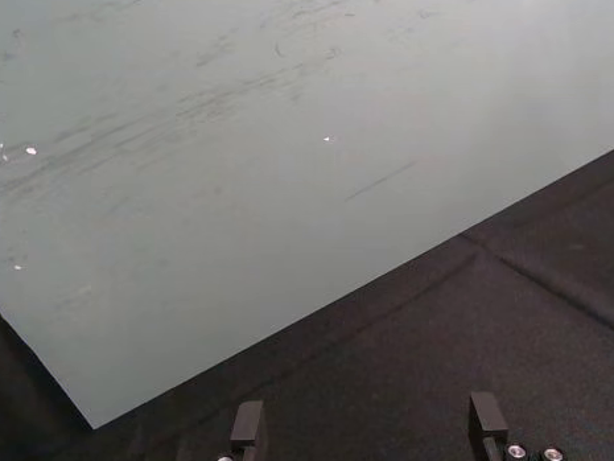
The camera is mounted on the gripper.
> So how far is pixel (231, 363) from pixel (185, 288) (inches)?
approx. 5.9 inches
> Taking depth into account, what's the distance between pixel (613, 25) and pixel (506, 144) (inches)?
approx. 8.3 inches
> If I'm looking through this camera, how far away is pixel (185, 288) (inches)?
approx. 27.3 inches
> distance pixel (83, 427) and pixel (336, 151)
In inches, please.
approx. 19.5 inches
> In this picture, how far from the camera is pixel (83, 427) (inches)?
approx. 28.5 inches
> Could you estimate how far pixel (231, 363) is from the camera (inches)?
approx. 23.0 inches
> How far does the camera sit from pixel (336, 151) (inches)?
approx. 25.8 inches
